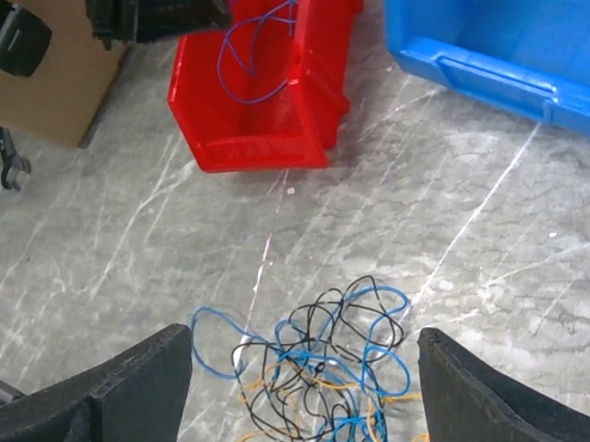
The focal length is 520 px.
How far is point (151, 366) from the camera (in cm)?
11.3
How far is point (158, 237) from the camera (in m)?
0.49
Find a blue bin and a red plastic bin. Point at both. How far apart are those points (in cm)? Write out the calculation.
Blue bin: pixel (535, 48), depth ~ 34.7 cm
Red plastic bin: pixel (307, 68), depth ~ 34.8 cm
Offset in the image plane ~ 15.4 cm
Depth offset = 34.8 - 34.7 = 0.1 cm
Straight-line distance = sqrt(offset in the image plane**2 + depth offset**2) = sqrt(15.4**2 + 0.1**2) = 15.4 cm
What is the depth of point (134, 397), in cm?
10.4
